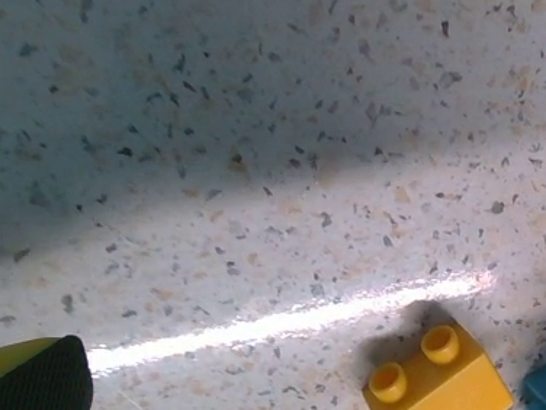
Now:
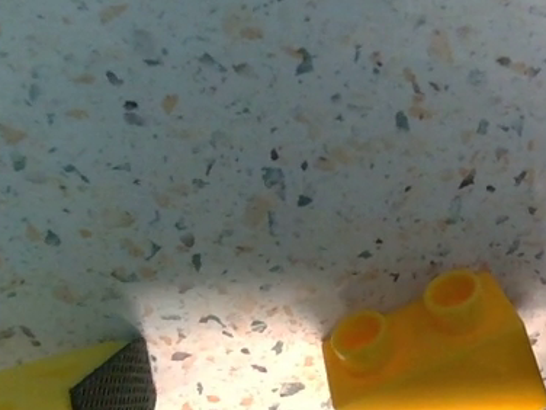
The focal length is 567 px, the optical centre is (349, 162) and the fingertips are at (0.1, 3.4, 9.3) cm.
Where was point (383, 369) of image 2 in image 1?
[406, 398]
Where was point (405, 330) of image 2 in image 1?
[414, 371]
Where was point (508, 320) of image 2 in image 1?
[477, 355]
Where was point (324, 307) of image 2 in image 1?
[359, 367]
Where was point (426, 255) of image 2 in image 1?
[417, 320]
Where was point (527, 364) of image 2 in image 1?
[494, 377]
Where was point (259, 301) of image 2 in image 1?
[318, 371]
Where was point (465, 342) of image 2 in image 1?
[453, 372]
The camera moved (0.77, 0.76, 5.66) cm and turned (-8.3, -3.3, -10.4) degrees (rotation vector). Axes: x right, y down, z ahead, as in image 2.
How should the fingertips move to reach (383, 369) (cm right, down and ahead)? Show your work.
Same point in image 1: (406, 398)
Lens distortion: small
Corrected for the turn = (406, 398) rotated by (8.3, 3.3, 10.4) degrees = (401, 317)
Parallax in y = 317 - 369 = -52 px
Pixels from centre = 317 - 162 = 155 px
Depth = (focal length * move down - pixels from centre * move ahead) / parallax = (567 * 0.76 - 155 * 5.66) / (-52) = (430.92 - 877.3) / (-52) = -446.38 / (-52) = 8.6 cm
Right of the camera = (x - centre x) * depth / focal length = (383 - 349) * 8.6 / 567 = 0.5 cm
Down from the camera = (y - centre y) * depth / focal length = (369 - 162) * 8.6 / 567 = 3.1 cm
Offset = (right, down, depth) - fingertips = (0.5, 3.1, 8.6) - (0.1, 3.4, 9.3) = (0.4, -0.3, -0.7) cm
Between the fingers? yes
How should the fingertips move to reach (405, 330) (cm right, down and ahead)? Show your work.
Same point in image 1: (414, 371)
Lens distortion: small
Corrected for the turn = (414, 371) rotated by (8.3, 3.3, 10.4) degrees = (413, 294)
Parallax in y = 294 - 330 = -36 px
Pixels from centre = 294 - 162 = 132 px
Depth = (focal length * move down - pixels from centre * move ahead) / parallax = (567 * 0.76 - 132 * 5.66) / (-36) = (430.92 - 747.12) / (-36) = -316.2 / (-36) = 8.8 cm
Right of the camera = (x - centre x) * depth / focal length = (405 - 349) * 8.8 / 567 = 0.9 cm
Down from the camera = (y - centre y) * depth / focal length = (330 - 162) * 8.8 / 567 = 2.6 cm
Offset = (right, down, depth) - fingertips = (0.9, 2.6, 8.8) - (0.1, 3.4, 9.3) = (0.8, -0.8, -0.5) cm
Between the fingers? yes
